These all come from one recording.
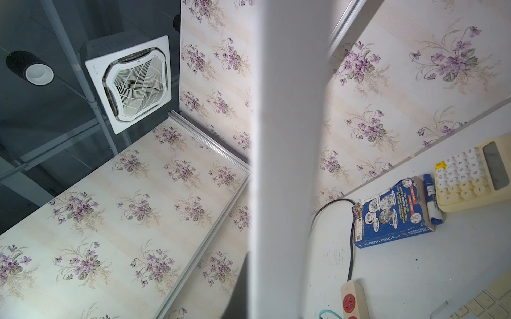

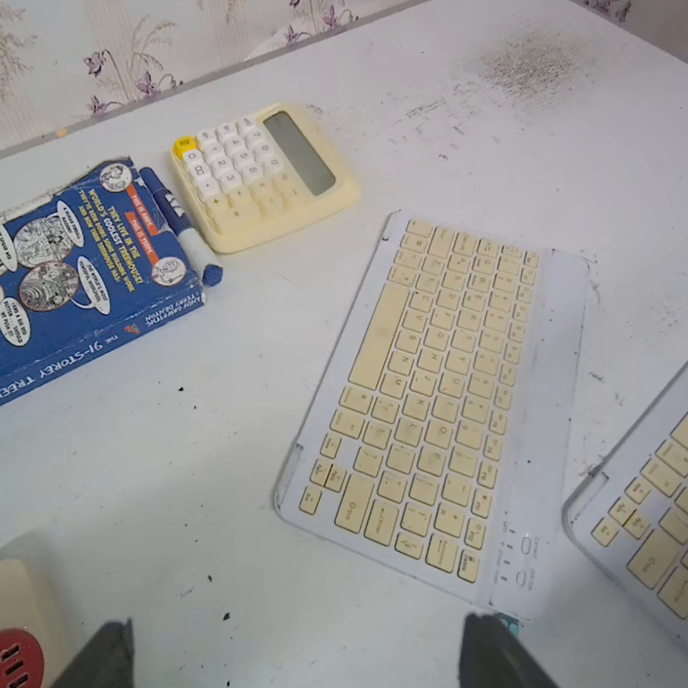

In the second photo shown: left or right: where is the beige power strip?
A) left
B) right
A
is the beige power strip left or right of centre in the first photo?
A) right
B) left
A
